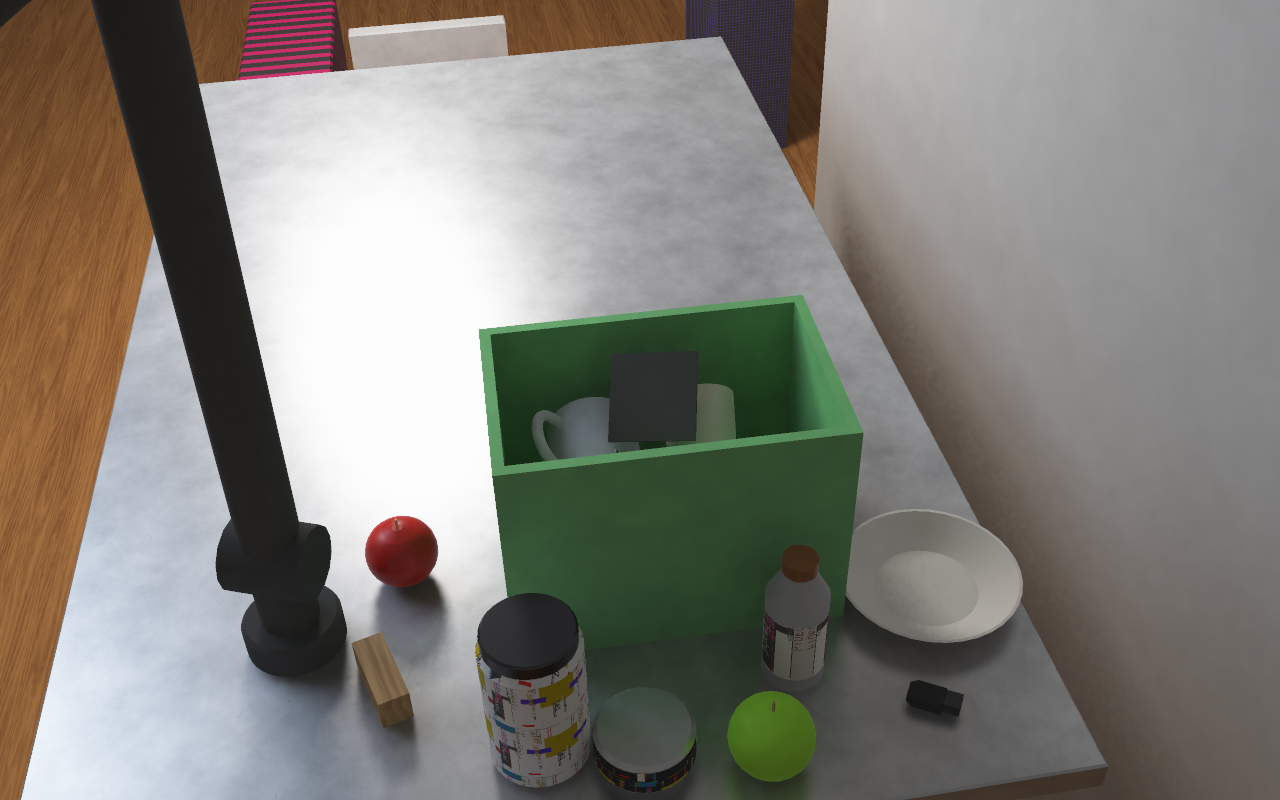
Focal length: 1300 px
Operator: How long would a straight line from the jar at (534,689) to the plate at (932,576) be?
(A) 43 cm
(B) 16 cm
(C) 9 cm
(D) 26 cm
Robot: (A)
Operator: Tell me how far into the scene the can at (644,740) sits, measured from the camera.
(A) 105 cm
(B) 188 cm
(C) 605 cm
(D) 337 cm
Robot: (A)
Operator: the depth at the plate at (932,576)?
(A) 28 cm
(B) 58 cm
(C) 122 cm
Robot: (C)
Operator: Camera distance of the jar at (534,689)?
(A) 45 cm
(B) 97 cm
(C) 142 cm
(D) 66 cm
Robot: (B)
Operator: How far do you reckon the spot at pixel (920,575) is from the can at (644,740)?
(A) 9 cm
(B) 33 cm
(C) 17 cm
(D) 4 cm
Robot: (B)
Operator: Tell me the distance from the viewpoint to the spot at pixel (833,541).
(A) 113 cm
(B) 193 cm
(C) 66 cm
Robot: (A)
Operator: does the bottle at (795,622) sit further than 200 cm away from the lens
(A) Yes
(B) No
Robot: (B)
